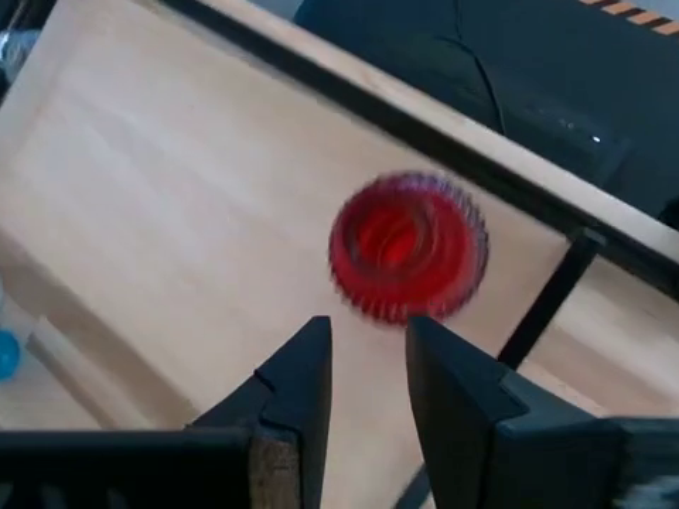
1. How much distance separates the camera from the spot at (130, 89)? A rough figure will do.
~32 cm.
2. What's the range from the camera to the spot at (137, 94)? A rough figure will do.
~31 cm.
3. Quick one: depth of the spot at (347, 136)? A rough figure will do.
~27 cm.
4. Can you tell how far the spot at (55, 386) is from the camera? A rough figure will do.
~49 cm.
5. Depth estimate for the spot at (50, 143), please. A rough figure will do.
~33 cm.
